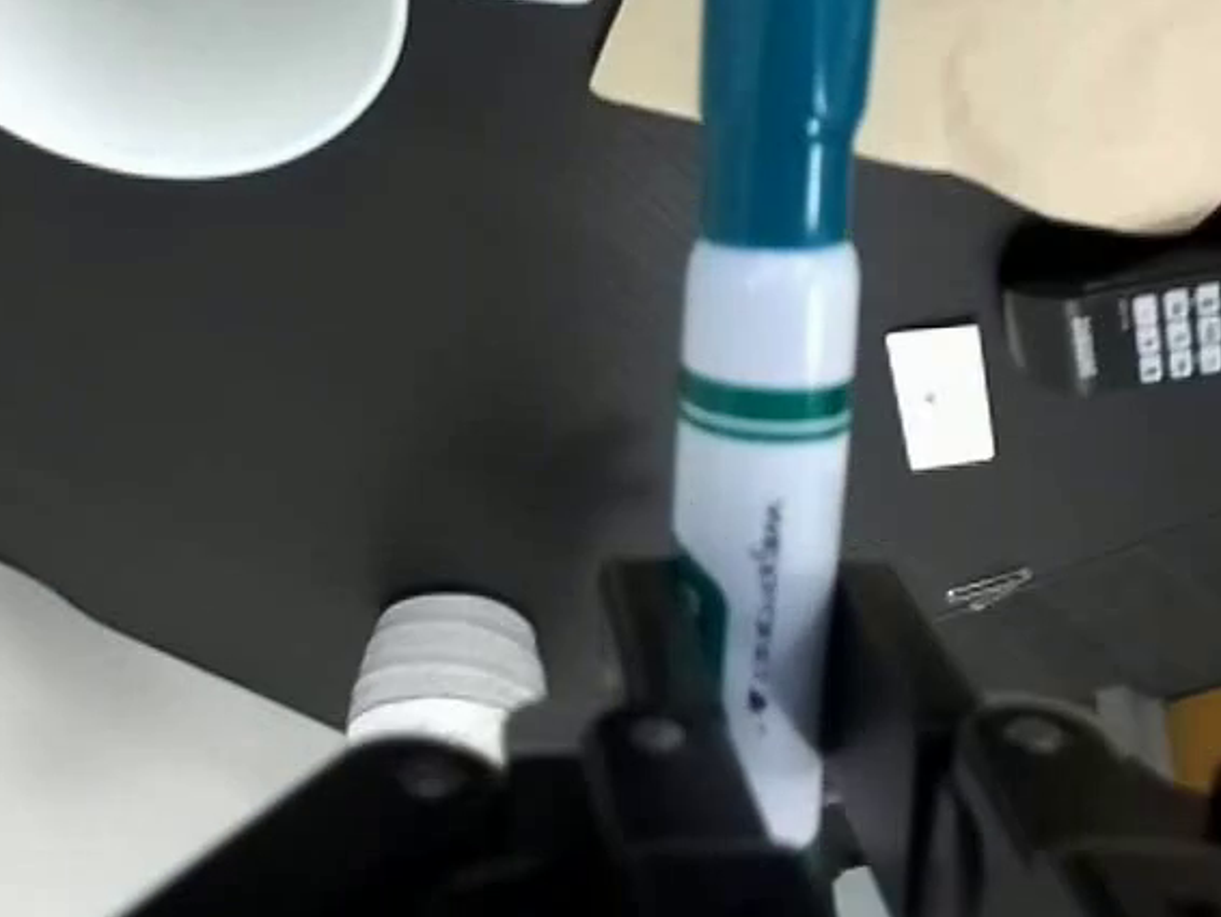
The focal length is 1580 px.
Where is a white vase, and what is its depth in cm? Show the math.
Location: (449, 663)
Opposite edges: (361, 660), (544, 688)
Size in pixels = √((544 − 361)² + (688 − 660)²) = 185 px
Actual size ≈ 7.3 cm
Distance from the camera = focal length × actual size / size in pixels = 1580 × 7.3 / 185 = 62.3 cm
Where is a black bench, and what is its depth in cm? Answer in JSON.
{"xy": [277, 380], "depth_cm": 51.1}
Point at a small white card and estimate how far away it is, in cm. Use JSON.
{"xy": [937, 400], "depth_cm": 49.7}
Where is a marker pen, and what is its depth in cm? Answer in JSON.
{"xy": [771, 339], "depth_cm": 15.2}
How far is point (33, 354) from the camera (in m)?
0.509
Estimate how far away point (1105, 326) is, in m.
0.436
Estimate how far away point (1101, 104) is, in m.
0.392
